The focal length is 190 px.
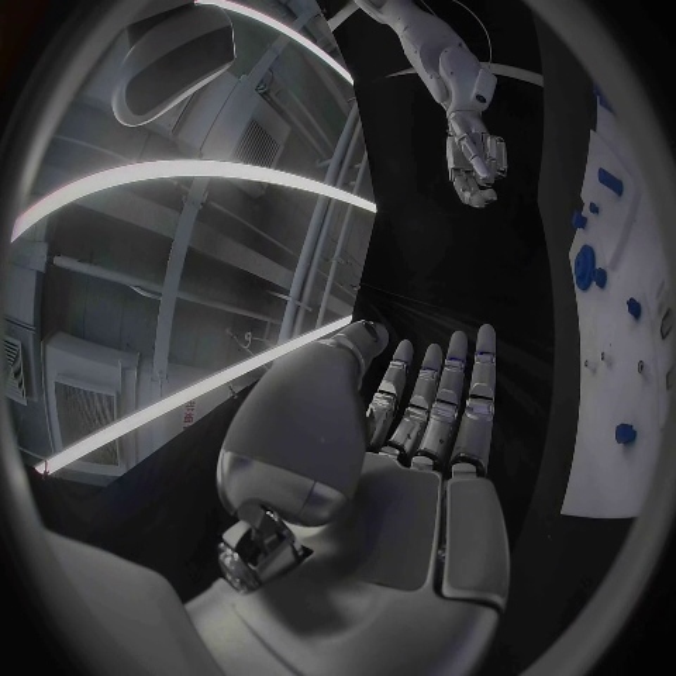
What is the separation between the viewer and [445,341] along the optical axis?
935 mm

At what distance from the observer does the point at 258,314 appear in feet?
7.901

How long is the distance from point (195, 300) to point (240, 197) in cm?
103.4

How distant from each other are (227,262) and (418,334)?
6.255 feet

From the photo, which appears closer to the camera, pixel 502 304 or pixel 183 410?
pixel 502 304

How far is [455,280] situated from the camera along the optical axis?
3.452 feet

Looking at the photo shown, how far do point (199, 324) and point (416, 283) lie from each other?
2.215m

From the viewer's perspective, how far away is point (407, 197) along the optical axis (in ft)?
4.002

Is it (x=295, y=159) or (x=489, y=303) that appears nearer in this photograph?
(x=489, y=303)

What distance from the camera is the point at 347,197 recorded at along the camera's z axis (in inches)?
70.07

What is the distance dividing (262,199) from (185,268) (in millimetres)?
1112

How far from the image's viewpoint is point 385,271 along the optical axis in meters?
1.434

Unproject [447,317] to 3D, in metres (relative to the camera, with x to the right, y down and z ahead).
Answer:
(0.633, -0.102, 1.054)

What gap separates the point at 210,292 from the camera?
1.819 metres

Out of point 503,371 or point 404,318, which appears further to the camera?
point 404,318

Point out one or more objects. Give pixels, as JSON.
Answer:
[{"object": "board", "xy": [620, 352]}]

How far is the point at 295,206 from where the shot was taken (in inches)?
94.16

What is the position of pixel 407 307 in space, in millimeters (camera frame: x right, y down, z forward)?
(442, -166, 1237)
